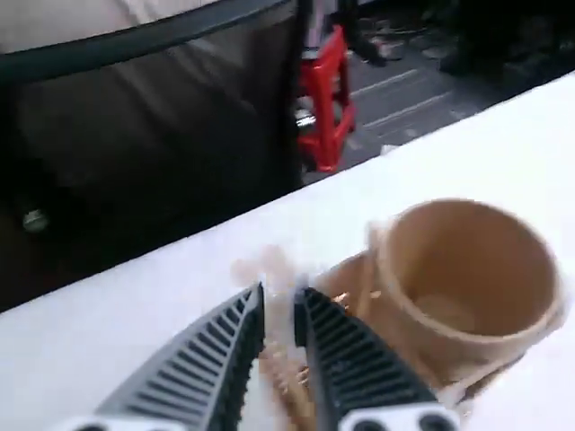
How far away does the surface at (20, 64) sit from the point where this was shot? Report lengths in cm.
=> 35.9 cm
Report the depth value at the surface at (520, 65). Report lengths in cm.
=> 168.6 cm
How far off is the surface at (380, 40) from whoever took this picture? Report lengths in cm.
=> 201.1 cm
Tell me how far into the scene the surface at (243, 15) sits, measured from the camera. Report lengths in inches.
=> 16.7 in
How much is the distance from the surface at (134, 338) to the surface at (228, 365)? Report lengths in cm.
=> 30.5 cm
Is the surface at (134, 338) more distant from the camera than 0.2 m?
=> yep
